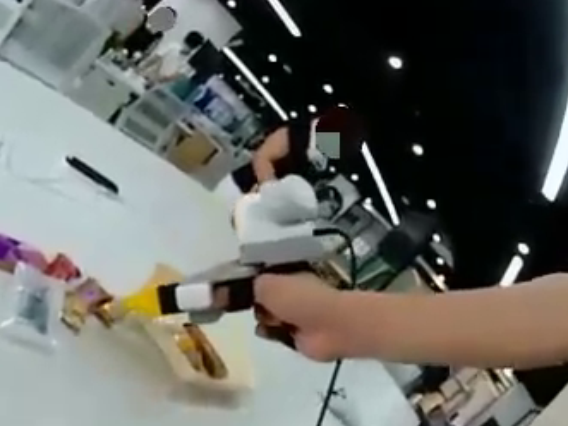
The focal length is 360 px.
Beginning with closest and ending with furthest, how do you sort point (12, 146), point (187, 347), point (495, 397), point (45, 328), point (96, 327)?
point (45, 328)
point (96, 327)
point (187, 347)
point (12, 146)
point (495, 397)

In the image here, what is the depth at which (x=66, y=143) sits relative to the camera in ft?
2.08

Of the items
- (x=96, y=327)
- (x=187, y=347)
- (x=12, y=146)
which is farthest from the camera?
(x=12, y=146)

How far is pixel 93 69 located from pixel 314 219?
2722mm

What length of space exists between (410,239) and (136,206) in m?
2.00

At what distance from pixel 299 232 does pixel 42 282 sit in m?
0.24

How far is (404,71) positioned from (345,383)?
12.374ft

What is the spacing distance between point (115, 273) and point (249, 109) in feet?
17.42

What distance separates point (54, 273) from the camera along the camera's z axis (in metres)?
0.31

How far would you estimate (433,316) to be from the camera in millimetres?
282

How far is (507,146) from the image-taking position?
3.29 m

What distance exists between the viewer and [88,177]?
1.908ft

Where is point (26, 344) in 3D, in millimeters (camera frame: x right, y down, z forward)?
(-207, 100, 226)

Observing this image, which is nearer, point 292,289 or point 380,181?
point 292,289

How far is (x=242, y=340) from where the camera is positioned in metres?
0.55

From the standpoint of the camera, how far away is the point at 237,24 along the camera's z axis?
543.5cm

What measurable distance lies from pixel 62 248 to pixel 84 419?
0.748 feet

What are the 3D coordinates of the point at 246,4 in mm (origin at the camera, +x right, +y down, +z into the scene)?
(-395, -3243, 4946)

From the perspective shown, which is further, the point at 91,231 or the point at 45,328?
the point at 91,231

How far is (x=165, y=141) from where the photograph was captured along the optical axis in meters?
3.29

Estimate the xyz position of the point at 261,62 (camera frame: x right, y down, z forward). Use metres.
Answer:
(-0.256, -2.431, 5.529)

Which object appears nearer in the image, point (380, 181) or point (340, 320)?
point (340, 320)

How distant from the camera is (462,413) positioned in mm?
4875
